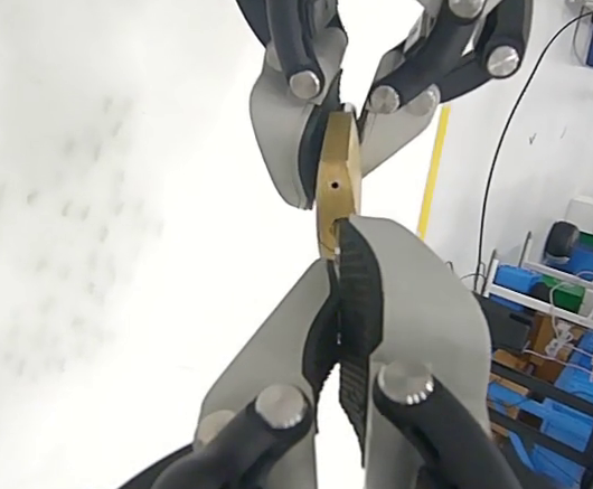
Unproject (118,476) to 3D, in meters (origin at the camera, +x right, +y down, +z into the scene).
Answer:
(-0.114, 0.150, 0.346)

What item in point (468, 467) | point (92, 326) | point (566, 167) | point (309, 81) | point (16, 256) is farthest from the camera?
point (566, 167)

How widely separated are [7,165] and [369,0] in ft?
0.91

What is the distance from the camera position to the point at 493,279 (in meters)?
3.15

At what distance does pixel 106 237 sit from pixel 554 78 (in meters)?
3.36

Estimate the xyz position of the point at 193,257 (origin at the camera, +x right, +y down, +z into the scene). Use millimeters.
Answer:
(-61, 7, 335)

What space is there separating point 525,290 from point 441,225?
1028mm

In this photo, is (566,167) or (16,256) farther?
(566,167)

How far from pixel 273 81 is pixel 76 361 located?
0.21 meters

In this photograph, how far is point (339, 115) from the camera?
16.0cm

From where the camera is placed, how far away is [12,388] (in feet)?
0.88

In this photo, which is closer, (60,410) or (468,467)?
(468,467)

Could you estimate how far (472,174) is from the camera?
2.53m

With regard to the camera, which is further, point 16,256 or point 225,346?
point 225,346

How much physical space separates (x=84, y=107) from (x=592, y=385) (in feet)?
10.01

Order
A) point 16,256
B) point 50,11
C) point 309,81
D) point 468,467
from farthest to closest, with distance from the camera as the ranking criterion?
point 16,256, point 50,11, point 309,81, point 468,467

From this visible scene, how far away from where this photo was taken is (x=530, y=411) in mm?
2562

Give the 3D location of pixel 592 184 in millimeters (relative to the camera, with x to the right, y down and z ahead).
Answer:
(2699, -556, 4712)

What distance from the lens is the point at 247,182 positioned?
0.35 m

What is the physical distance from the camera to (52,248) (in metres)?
0.26

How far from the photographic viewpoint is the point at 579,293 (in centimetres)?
322.9

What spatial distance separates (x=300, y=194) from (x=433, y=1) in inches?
2.48

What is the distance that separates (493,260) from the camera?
3164 millimetres
